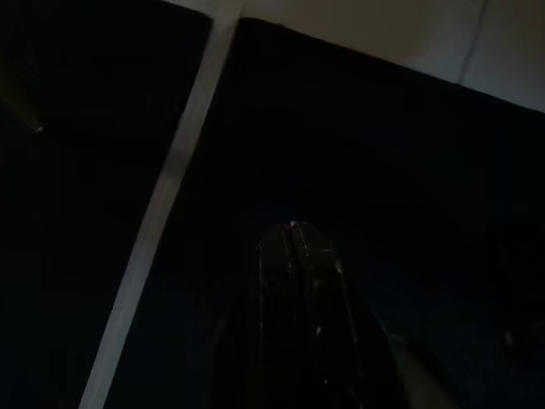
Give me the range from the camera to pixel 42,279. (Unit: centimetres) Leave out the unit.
65.6
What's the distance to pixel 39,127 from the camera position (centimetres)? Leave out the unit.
66.2
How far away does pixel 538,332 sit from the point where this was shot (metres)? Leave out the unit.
0.638
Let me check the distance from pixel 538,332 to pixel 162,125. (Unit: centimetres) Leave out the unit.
60.1
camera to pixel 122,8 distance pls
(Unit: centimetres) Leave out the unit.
68.4
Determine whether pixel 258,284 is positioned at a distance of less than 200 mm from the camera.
Yes
